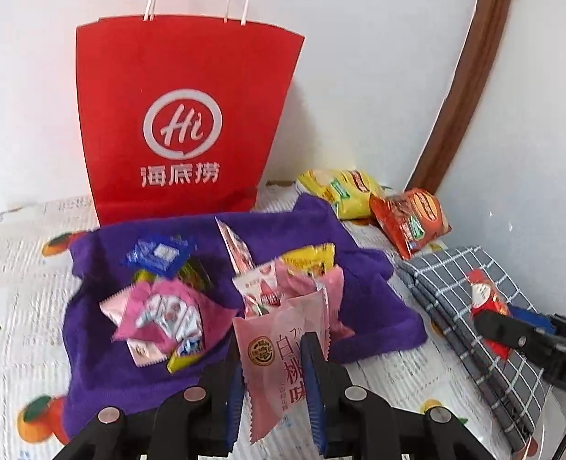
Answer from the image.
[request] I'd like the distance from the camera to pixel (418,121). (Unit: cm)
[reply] 57.8 centimetres
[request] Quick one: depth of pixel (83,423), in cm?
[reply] 13.5 centimetres
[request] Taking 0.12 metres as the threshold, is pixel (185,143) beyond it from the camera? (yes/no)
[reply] yes
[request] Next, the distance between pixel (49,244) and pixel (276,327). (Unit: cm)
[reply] 36.7 centimetres
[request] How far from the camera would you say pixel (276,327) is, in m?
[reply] 0.113 metres
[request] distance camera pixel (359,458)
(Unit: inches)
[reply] 1.8 inches
